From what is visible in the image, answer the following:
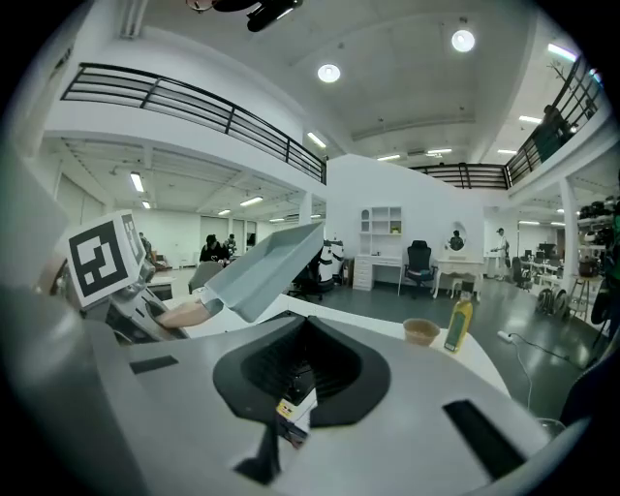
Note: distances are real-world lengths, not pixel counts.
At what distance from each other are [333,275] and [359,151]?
6320 mm

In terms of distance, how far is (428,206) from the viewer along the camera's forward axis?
2599 mm

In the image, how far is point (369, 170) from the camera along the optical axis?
3.299 metres

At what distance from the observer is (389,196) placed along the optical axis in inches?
120.53

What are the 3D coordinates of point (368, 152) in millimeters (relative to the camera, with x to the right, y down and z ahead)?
(2899, -4647, 6237)

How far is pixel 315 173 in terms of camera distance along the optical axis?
160.73 inches

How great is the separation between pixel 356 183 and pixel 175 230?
713.8 centimetres

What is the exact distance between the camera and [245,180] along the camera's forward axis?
3.352 m

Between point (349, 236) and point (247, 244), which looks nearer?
point (349, 236)

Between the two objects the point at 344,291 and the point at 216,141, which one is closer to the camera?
the point at 216,141

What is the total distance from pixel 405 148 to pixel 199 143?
7.852m

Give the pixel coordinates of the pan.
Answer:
(266, 262)

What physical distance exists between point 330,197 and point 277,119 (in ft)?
8.324

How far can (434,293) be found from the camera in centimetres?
241.0

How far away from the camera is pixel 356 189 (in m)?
3.511

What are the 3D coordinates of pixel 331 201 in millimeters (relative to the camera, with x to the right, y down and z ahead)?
(597, -1218, 3901)

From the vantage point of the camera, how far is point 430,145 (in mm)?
4693

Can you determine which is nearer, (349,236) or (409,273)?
(409,273)
